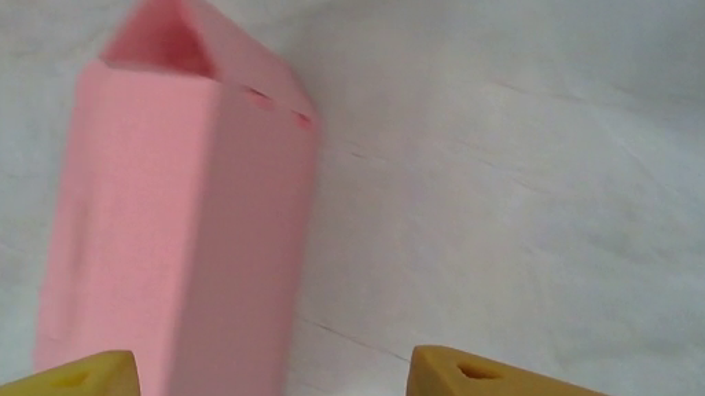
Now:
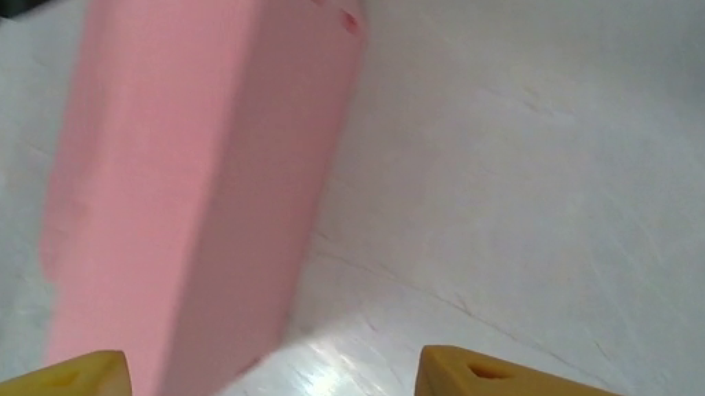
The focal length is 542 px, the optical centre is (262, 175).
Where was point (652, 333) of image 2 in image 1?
[457, 326]
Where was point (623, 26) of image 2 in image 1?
[407, 91]
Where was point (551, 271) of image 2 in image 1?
[383, 287]
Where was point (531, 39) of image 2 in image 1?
[348, 106]
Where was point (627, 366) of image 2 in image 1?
hidden
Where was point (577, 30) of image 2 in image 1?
[378, 96]
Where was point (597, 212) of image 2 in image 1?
[408, 234]
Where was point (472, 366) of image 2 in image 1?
on the gripper
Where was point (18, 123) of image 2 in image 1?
out of view
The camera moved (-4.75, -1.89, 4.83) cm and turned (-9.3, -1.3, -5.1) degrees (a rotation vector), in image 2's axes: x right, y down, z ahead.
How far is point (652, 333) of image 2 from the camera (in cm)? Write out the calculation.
Same point in image 1: (457, 326)
Lens distortion: small
With the camera's turn undone = (457, 326) rotated by (9.3, 1.3, 5.1) degrees = (454, 252)
Shift in x = 454 - 652 = -198 px
Pixels from centre = 454 - 262 = 192 px
Depth = (focal length * move right - pixels from centre * move ahead) / shift = (542 * (-4.75) - 192 * 4.83) / (-198) = (-2574.5 - 927.36) / (-198) = -3501.86 / (-198) = 17.7 cm
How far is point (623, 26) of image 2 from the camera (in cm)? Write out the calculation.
Same point in image 1: (407, 91)
Lens distortion: small
With the camera's turn undone = (407, 91) rotated by (9.3, 1.3, 5.1) degrees = (437, 12)
Shift in x = 437 - 623 = -186 px
Pixels from centre = 437 - 262 = 175 px
Depth = (focal length * move right - pixels from centre * move ahead) / shift = (542 * (-4.75) - 175 * 4.83) / (-186) = (-2574.5 - 845.25) / (-186) = -3419.75 / (-186) = 18.4 cm
